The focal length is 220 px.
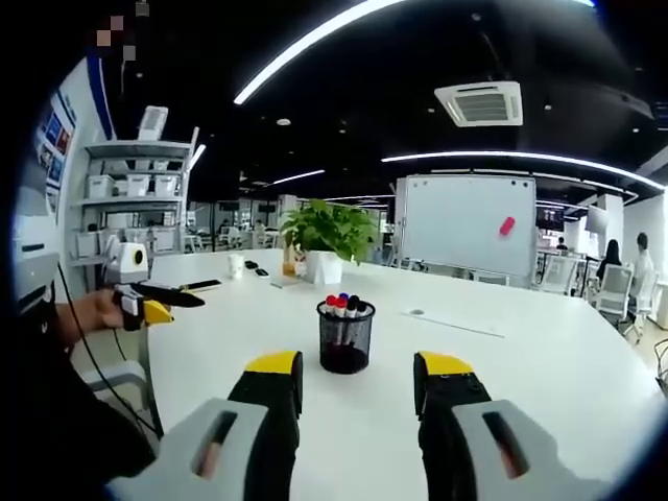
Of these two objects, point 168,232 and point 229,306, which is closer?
point 229,306

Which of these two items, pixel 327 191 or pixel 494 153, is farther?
pixel 327 191

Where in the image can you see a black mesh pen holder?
(346, 339)

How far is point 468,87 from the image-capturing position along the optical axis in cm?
146.7

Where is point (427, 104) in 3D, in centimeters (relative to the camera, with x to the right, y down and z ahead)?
(99.6, -193.6, 219.3)

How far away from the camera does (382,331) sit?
0.462 meters

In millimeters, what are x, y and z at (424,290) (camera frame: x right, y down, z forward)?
(290, 133, 811)

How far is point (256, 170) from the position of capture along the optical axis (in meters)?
4.845

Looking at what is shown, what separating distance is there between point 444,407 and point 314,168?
212.72 inches

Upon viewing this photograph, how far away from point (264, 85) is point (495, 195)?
2.583 meters

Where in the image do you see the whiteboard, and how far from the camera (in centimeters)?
(468, 224), 120.5 centimeters

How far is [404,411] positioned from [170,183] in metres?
2.679

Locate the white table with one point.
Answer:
(553, 365)

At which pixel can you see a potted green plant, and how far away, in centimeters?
(329, 235), 76.0 centimeters

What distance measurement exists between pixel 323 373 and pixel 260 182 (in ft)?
18.720

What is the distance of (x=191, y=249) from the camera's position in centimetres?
419.5

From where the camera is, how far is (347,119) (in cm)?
284.7

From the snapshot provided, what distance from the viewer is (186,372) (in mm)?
234

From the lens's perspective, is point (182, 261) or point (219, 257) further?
point (219, 257)

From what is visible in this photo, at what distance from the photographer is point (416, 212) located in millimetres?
1430

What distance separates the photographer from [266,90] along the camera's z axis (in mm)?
2056
